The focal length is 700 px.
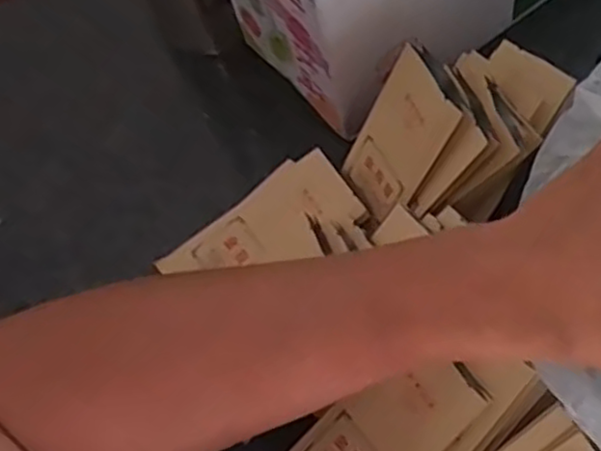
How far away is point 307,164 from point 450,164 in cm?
9.6

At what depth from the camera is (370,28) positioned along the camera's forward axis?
14.57 inches

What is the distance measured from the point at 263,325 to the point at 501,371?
121mm

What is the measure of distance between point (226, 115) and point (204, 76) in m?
0.05

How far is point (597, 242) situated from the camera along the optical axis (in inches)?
7.00

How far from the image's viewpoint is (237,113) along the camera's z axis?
1.794 feet

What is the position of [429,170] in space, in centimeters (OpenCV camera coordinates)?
(6.7, -2.8, 35.1)

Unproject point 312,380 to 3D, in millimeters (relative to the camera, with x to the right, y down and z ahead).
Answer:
(6, 54, 250)

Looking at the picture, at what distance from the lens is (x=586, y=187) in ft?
0.62

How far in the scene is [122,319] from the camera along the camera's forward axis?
0.942ft

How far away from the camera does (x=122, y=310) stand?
0.952 feet

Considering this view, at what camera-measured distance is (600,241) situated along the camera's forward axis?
0.18 meters

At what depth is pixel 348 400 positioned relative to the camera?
341 mm

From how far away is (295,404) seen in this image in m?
0.27

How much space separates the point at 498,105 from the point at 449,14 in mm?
86

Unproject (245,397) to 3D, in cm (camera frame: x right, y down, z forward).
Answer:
(-1.6, 6.0, 25.4)

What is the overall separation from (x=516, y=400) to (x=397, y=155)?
14.0 centimetres
